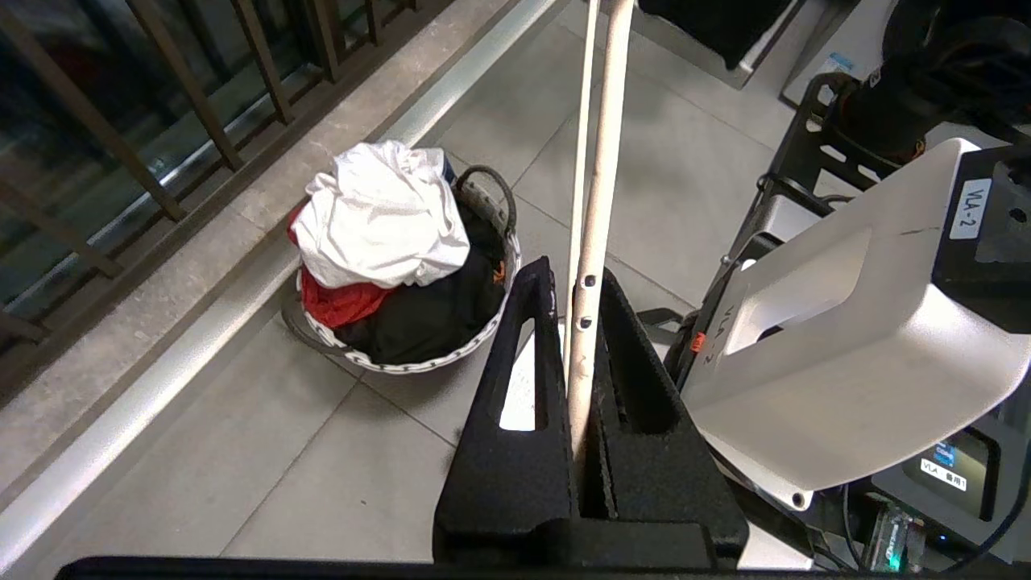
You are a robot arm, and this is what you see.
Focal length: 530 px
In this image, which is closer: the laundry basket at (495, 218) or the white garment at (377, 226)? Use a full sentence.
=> Between the laundry basket at (495, 218) and the white garment at (377, 226), the one more in the foreground is the white garment.
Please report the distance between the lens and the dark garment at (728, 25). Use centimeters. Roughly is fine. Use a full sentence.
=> Relative to the camera, the dark garment at (728, 25) sits at a depth of 88 cm.
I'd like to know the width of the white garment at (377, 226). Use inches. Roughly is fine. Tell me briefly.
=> For the white garment at (377, 226), the width is 10 in.
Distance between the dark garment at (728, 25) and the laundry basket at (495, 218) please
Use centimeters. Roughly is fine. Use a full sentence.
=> A straight line from the dark garment at (728, 25) to the laundry basket at (495, 218) would be 51 cm long.
